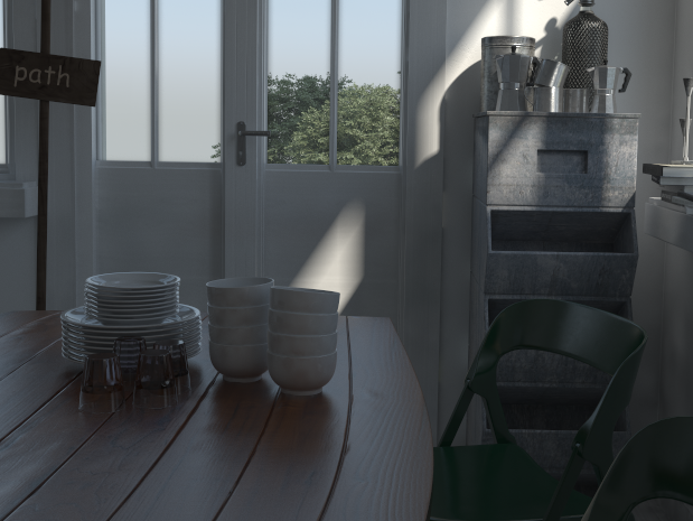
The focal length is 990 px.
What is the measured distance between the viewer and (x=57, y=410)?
1881 millimetres

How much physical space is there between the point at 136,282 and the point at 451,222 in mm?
1912

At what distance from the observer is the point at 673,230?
324 cm

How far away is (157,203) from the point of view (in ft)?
13.3

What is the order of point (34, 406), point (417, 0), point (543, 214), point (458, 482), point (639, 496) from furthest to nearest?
point (417, 0) → point (543, 214) → point (458, 482) → point (34, 406) → point (639, 496)

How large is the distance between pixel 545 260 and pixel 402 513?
1992 millimetres

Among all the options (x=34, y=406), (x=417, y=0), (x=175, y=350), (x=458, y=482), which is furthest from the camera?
(x=175, y=350)

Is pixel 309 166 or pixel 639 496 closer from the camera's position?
pixel 639 496

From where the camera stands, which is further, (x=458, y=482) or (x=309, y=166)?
(x=309, y=166)

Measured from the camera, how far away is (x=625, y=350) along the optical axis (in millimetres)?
2412

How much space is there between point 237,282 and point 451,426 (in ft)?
3.03

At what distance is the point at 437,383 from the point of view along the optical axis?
4.03m

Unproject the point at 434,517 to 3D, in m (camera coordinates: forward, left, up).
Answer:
(2.24, -0.20, -0.57)

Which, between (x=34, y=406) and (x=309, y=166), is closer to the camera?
(x=34, y=406)

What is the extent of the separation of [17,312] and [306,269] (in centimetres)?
141

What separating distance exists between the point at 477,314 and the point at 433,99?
897mm

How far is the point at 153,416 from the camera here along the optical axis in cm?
185

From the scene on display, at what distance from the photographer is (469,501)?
2373 millimetres

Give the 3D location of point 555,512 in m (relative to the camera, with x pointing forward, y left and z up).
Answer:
(2.23, -0.47, -0.57)

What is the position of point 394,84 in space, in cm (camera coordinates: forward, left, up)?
(396, -19, 71)

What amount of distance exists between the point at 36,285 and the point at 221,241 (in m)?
0.73

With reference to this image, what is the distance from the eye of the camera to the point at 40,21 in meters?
3.76

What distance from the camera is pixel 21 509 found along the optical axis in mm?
1387
